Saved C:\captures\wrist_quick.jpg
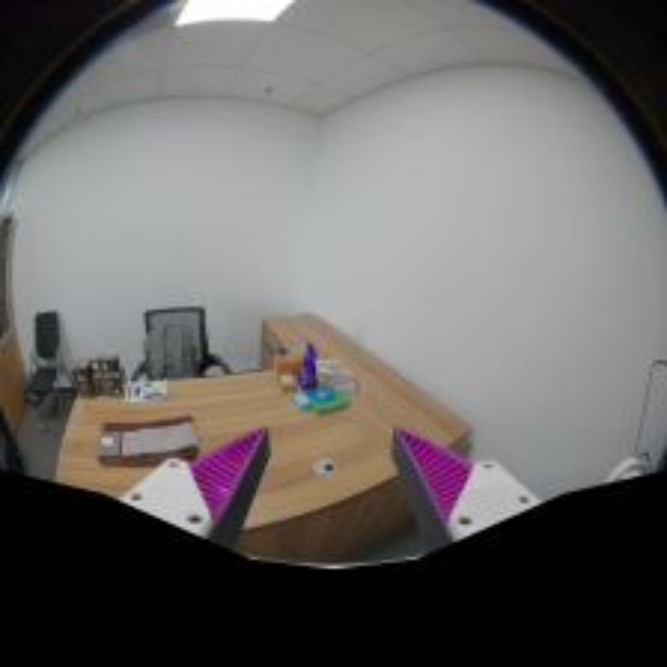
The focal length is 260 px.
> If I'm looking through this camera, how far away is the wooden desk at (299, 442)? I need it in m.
0.79 m.
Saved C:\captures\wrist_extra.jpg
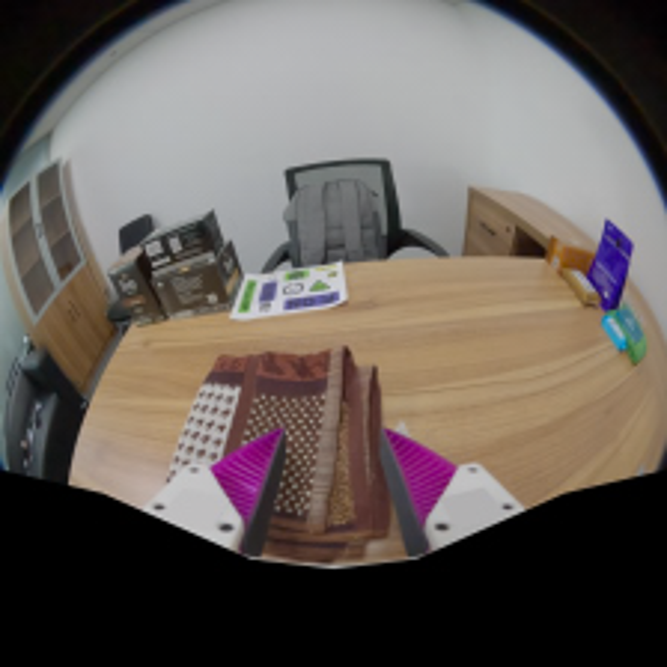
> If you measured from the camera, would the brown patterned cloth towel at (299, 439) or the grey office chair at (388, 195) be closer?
The brown patterned cloth towel.
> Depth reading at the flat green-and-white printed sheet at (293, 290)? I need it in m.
0.45 m.
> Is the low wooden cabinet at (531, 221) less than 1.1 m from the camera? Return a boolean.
True
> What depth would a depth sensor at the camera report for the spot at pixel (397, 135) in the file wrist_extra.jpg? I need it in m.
1.13 m.
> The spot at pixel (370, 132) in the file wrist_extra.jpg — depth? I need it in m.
1.12 m.
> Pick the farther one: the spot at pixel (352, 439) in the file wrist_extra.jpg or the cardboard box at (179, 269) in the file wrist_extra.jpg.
The cardboard box at (179, 269) in the file wrist_extra.jpg.
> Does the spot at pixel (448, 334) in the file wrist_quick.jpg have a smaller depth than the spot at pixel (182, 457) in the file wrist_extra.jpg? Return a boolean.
False
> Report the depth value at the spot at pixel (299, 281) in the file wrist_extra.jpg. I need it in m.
0.47 m.
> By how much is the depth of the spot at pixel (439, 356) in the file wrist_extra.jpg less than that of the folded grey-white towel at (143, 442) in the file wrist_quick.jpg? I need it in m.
0.27 m.
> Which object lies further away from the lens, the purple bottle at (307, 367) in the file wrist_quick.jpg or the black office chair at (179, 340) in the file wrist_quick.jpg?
The black office chair.
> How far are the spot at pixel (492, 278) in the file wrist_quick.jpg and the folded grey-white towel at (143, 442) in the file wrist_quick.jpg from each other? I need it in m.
1.40 m.
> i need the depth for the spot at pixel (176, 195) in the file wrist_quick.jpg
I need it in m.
1.51 m.
